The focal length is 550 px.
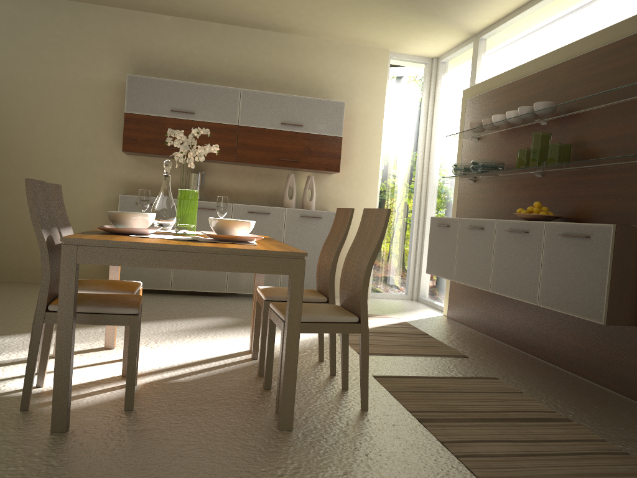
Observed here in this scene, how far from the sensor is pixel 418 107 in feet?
22.3

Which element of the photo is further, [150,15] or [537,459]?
[150,15]

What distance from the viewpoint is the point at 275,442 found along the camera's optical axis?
90.3 inches

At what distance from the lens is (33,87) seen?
5.75 meters

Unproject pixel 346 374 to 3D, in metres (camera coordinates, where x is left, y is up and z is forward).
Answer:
(-0.16, -0.76, 3.07)

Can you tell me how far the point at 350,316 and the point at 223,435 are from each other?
2.68 ft

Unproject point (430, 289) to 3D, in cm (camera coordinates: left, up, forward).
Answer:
(-133, -60, 657)

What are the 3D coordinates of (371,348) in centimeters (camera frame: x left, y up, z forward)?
(-39, -81, 412)

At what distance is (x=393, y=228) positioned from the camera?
682 centimetres

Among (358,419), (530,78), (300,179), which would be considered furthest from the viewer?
(300,179)

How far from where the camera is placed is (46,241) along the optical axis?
2411 mm

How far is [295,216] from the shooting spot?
6.08 m

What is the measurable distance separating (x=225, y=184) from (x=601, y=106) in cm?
389

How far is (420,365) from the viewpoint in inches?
148

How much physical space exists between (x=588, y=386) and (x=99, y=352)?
3104mm

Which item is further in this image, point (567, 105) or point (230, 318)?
point (230, 318)

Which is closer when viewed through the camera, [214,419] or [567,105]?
[214,419]

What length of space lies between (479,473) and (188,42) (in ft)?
17.7

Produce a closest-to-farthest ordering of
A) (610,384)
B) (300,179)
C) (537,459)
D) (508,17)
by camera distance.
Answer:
(537,459) < (610,384) < (508,17) < (300,179)

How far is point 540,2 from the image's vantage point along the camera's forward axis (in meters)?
4.75

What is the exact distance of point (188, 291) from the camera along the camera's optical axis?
6.17 m

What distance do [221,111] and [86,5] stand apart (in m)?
1.80

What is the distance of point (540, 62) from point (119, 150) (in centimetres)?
426
